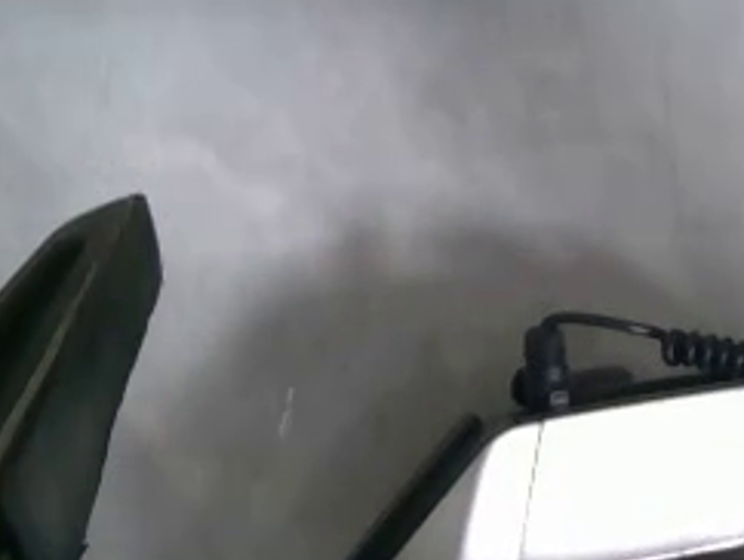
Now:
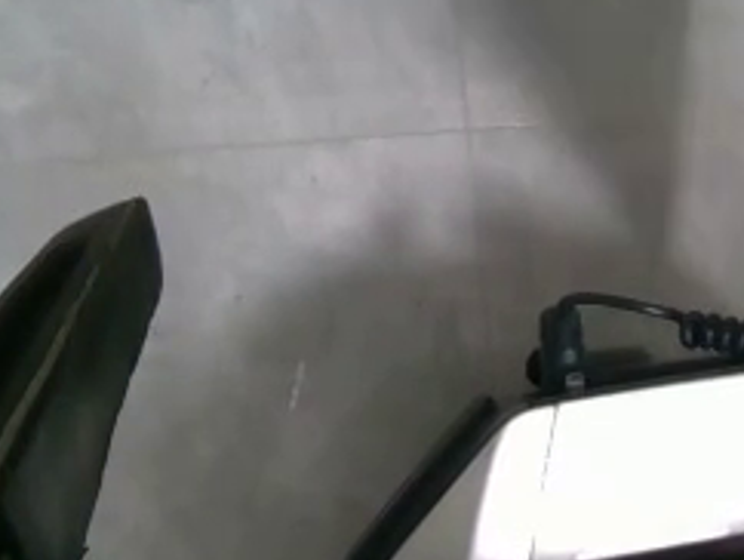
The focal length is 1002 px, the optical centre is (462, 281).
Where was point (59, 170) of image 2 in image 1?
[313, 264]
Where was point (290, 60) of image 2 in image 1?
[523, 154]
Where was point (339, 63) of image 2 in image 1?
[567, 156]
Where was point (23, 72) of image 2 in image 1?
[278, 171]
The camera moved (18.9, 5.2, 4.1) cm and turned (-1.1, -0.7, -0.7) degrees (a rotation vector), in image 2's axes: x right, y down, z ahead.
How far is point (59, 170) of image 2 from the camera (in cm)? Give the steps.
Match in image 1: (313, 264)
Lens distortion: small
Without the rotation = (313, 264) rotated by (1.1, 0.7, 0.7) degrees = (326, 243)
Disparity in x = 326 - 59 = 267 px
Pixels from centre = 326 - 462 = -136 px
Depth = (focal length * move right - pixels from centre * move ahead) / disparity = (1002 * 18.9 - (-136) * 4.1) / 267 = (18937.8 - (-557.6)) / 267 = 19495.4 / 267 = 73.0 cm
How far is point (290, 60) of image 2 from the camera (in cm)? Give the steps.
Match in image 1: (523, 154)
Lens distortion: small
Without the rotation = (523, 154) rotated by (1.1, 0.7, 0.7) degrees = (537, 135)
Disparity in x = 537 - 290 = 247 px
Pixels from centre = 537 - 462 = 75 px
Depth = (focal length * move right - pixels from centre * move ahead) / disparity = (1002 * 18.9 - 75 * 4.1) / 247 = (18937.8 - 307.5) / 247 = 18630.3 / 247 = 75.4 cm
